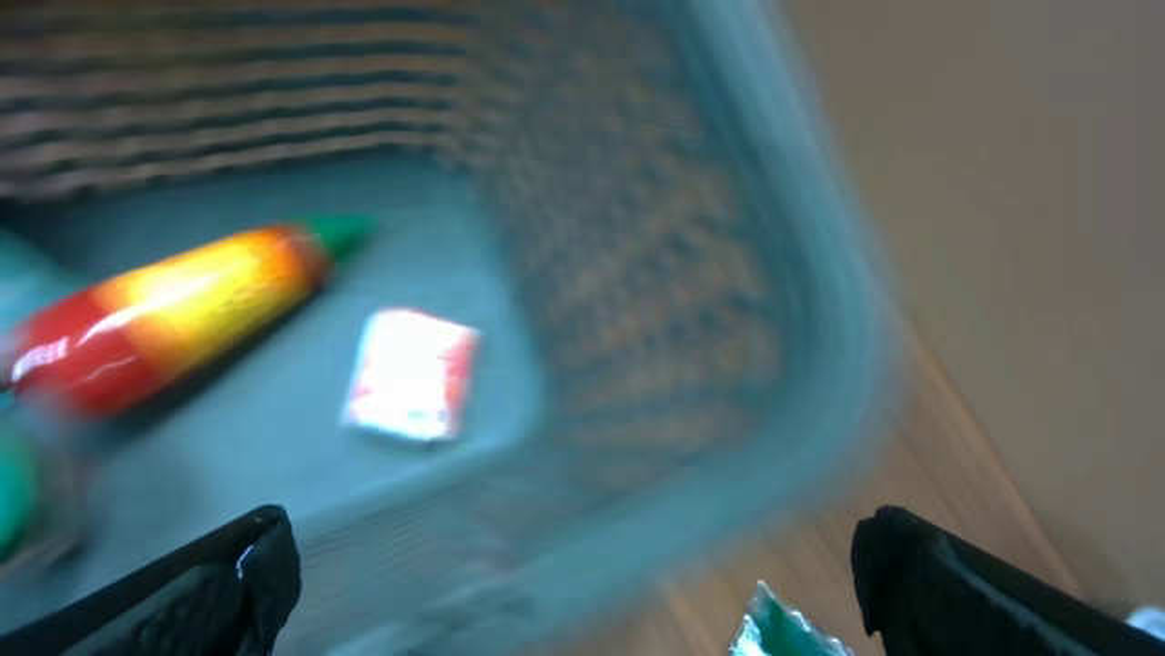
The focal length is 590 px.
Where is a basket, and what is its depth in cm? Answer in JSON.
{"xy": [572, 143], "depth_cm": 29.7}
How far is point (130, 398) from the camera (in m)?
0.298
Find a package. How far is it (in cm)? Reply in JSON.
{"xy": [414, 356], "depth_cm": 38.1}
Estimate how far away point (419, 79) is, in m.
0.349
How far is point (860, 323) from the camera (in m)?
0.197
